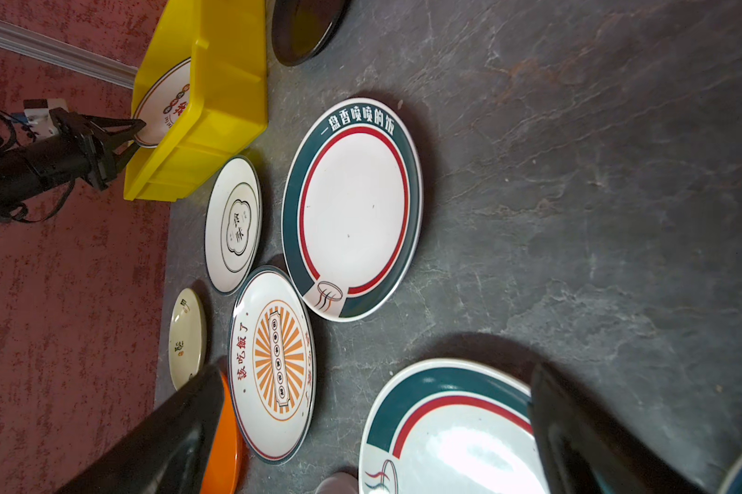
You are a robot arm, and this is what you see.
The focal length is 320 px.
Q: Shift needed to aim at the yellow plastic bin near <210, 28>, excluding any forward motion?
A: Left: 7.5 in; up: 3.8 in
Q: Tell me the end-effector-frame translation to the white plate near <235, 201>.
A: Left: 7.6 in; down: 4.4 in; forward: 13.9 in
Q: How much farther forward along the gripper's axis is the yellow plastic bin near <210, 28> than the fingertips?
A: 14.6 in
